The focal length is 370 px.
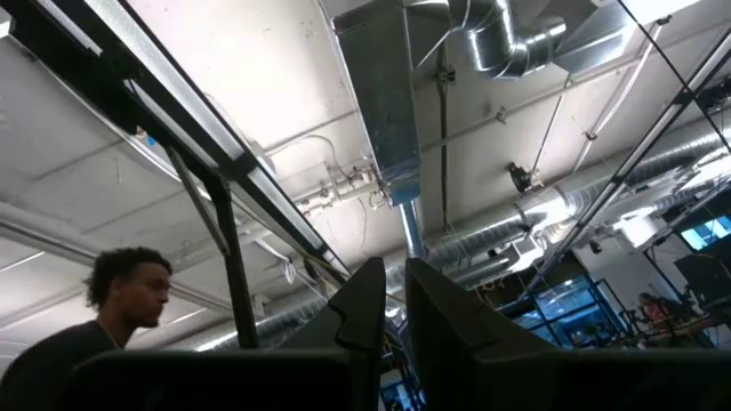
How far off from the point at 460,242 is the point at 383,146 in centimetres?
178.4

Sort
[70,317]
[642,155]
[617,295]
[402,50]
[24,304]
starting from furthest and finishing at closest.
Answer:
[617,295], [70,317], [24,304], [642,155], [402,50]

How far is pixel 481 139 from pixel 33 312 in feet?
12.293

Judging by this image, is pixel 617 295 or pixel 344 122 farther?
pixel 617 295

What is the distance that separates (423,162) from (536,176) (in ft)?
4.079

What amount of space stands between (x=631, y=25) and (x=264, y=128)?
6.471 ft

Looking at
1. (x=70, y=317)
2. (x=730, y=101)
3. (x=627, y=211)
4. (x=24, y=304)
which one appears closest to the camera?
(x=730, y=101)

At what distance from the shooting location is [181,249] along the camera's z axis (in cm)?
286.0

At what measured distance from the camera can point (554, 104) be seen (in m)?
2.636

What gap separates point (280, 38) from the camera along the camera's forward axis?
1683mm

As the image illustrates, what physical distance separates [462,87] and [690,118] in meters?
2.057

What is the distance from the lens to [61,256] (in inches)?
96.00

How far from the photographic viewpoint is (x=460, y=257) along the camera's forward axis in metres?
3.770

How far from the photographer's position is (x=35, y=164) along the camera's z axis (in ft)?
6.380

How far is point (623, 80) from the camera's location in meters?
2.579

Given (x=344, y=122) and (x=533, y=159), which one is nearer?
(x=344, y=122)

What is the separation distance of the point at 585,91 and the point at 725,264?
1.720 metres

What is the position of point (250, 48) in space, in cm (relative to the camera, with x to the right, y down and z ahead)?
(-51.2, -73.1, 168.4)

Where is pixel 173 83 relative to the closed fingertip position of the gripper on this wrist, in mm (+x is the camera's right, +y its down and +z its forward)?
(-445, -304, 733)

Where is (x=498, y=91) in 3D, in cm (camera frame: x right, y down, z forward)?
(88.4, -76.4, 241.7)

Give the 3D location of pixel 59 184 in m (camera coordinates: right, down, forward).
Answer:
(-1.720, -0.139, 2.085)

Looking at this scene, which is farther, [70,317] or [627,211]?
[627,211]

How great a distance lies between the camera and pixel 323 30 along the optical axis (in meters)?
1.710

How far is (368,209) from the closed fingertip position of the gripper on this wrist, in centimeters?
301.5

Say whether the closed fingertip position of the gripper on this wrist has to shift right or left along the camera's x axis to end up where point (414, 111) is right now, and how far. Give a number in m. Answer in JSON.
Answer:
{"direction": "right", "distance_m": 0.263}

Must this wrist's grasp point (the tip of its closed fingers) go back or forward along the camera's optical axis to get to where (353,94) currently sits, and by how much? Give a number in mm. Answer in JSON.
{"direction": "forward", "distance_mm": 1688}

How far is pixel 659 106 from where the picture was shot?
2.881m
